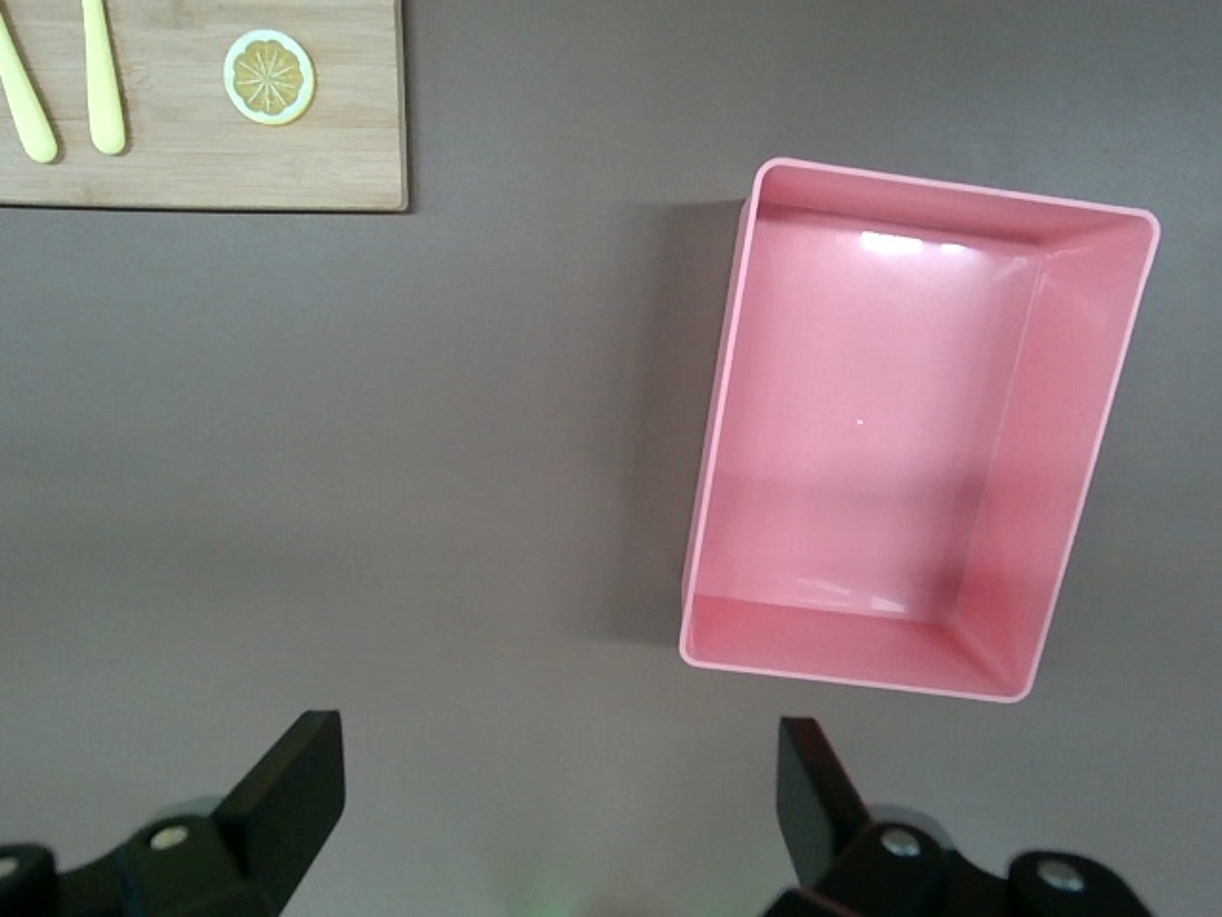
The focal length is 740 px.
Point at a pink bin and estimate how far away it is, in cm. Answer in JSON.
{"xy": [927, 333], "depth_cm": 54.0}
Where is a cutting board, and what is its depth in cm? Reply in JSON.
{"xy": [197, 157], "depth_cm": 50.4}
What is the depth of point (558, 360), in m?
0.548
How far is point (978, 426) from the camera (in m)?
0.556
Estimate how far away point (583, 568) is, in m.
0.586
